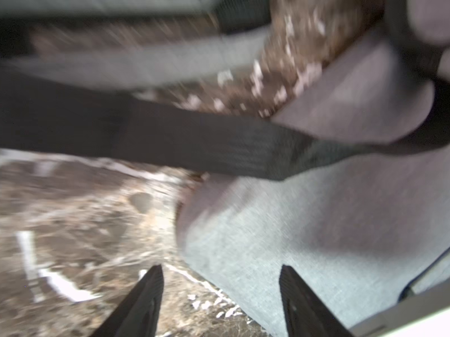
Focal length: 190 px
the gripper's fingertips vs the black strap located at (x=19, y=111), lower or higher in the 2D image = lower
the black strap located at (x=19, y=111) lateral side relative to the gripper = left
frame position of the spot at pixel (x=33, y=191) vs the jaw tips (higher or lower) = higher
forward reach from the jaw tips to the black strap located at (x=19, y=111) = 28 millimeters
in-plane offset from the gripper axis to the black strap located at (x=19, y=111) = left: 95 millimeters, up: 70 millimeters
